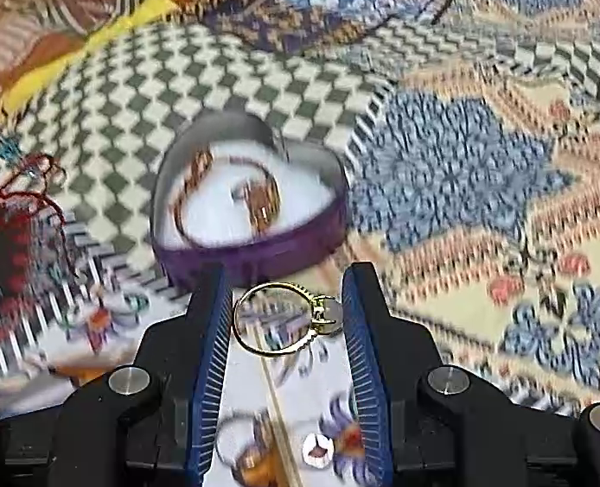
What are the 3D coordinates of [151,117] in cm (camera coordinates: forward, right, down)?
(33.1, -9.6, -8.0)

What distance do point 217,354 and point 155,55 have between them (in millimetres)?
317

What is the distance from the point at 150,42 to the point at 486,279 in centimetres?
29.4

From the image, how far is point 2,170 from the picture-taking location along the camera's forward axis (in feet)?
1.102

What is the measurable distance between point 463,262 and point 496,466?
17.0 cm

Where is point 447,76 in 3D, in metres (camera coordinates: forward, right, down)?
(0.334, 0.099, -0.108)

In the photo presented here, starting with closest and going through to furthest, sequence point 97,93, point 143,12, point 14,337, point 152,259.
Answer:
point 14,337 → point 152,259 → point 97,93 → point 143,12

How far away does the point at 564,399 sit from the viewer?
0.188m

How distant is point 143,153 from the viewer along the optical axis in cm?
32.0

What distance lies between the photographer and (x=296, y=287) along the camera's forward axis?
252mm

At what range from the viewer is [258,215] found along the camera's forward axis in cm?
26.1

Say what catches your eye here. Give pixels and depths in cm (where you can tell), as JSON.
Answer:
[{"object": "heart-shaped tin", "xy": [253, 256], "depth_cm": 25.0}, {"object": "red cord", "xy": [11, 187]}, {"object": "small stone", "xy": [330, 316]}]

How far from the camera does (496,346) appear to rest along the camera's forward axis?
205 millimetres

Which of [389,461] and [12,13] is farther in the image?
[12,13]

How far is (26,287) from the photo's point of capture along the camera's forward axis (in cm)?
25.3

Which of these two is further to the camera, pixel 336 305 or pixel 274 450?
pixel 336 305

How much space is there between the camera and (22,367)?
0.228m

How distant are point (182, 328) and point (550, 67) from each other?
34.3 cm
